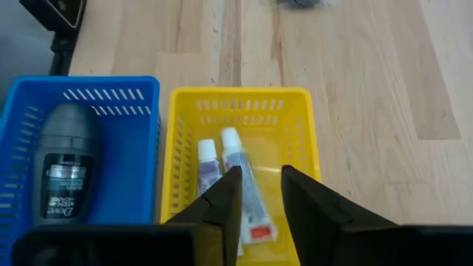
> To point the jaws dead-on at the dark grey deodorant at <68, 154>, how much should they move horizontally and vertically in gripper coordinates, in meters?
left by 0.143 meters, then down by 0.023 meters
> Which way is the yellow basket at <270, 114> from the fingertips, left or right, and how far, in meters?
right by 0.018 meters
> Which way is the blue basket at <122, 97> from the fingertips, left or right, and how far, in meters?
left by 0.111 meters
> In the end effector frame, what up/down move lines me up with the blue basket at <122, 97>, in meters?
up by 0.014 meters
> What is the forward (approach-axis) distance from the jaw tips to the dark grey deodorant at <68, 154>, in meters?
0.072 meters
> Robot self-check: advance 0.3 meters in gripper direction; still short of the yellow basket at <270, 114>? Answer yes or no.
no
